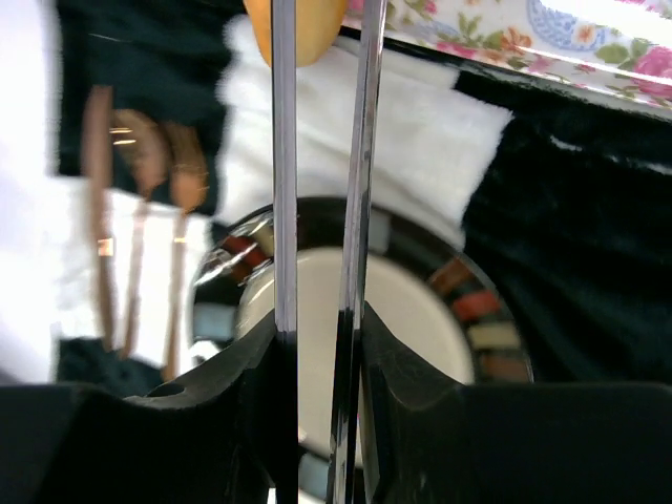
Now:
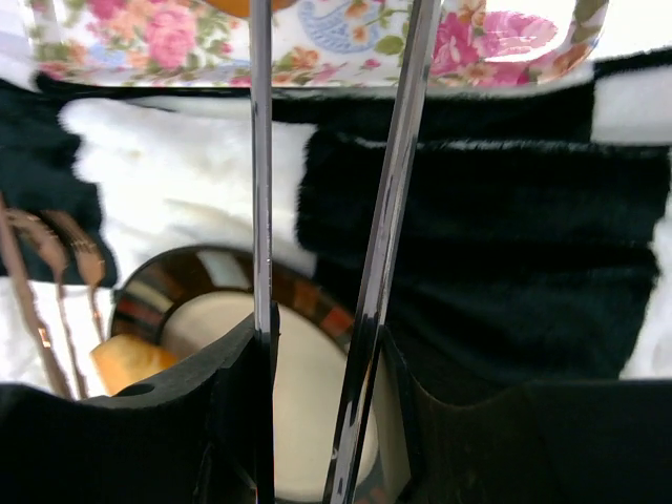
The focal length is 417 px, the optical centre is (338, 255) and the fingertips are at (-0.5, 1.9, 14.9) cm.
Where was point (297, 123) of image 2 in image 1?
[495, 105]
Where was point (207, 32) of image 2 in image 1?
out of view
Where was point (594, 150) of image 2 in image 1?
out of view
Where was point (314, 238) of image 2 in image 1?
[482, 221]
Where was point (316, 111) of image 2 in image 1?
[516, 98]
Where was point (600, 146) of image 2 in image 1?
out of view
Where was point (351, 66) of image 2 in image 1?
[565, 63]
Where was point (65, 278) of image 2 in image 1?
[153, 195]
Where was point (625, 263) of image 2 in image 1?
out of view
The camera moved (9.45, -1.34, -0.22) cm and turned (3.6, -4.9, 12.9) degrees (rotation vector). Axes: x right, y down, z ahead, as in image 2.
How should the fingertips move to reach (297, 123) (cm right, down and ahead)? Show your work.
Same point in image 1: (495, 105)
Lens distortion: small
Corrected for the turn = (495, 105) rotated by (-3.6, 4.9, -12.9) degrees = (497, 94)
Disparity in x = 497 - 297 = 200 px
Pixels from centre = 497 - 338 = 159 px
Depth = (focal length * move right - pixels from centre * move ahead) / disparity = (417 * 9.45 - 159 * (-0.22)) / 200 = (3940.65 - (-34.98)) / 200 = 3975.63 / 200 = 19.9 cm
Right of the camera = (x - centre x) * depth / focal length = (297 - 338) * 19.9 / 417 = -2.0 cm
Down from the camera = (y - centre y) * depth / focal length = (123 - 255) * 19.9 / 417 = -6.3 cm
Offset = (right, down, depth) - fingertips = (-2.0, -6.3, 19.9) - (-0.5, 1.9, 14.9) = (-1.5, -8.2, 5.0) cm
Between the fingers? no
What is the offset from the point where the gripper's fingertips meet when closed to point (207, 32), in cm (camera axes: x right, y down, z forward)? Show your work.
Same point in image 1: out of view, so can't triangulate
Estimated depth ≈ 21.2 cm
Right of the camera ≈ -6.7 cm
Down from the camera ≈ -11.5 cm
Offset = (right, down, depth) - fingertips = (-6.7, -11.5, 21.2) - (-0.5, 1.9, 14.9) = (-6.2, -13.4, 6.3) cm
Between the fingers? no
